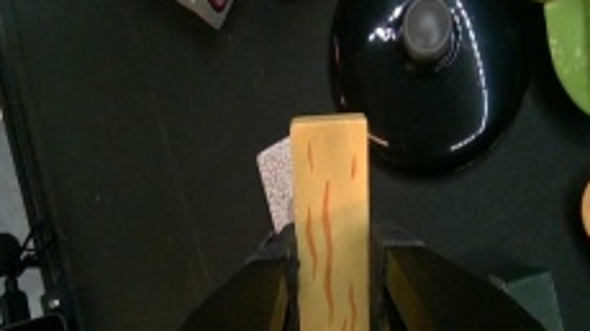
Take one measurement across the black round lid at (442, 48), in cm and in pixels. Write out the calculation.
Physical size ≈ 11.3 cm
Edges: (332, 48), (527, 48)
Size in the image = 527 - 332 = 195 px
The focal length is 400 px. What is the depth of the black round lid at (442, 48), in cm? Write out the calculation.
Distance from the camera = focal length × physical size / size in the image = 400 × 11.3 / 195 = 23.2 cm
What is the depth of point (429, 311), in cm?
8.4
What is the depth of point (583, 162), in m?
0.221
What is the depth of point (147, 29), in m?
0.302
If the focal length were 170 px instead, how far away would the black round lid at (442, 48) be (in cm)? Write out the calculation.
Distance from the camera = focal length × physical size / size in the image = 170 × 11.3 / 195 = 9.9 cm
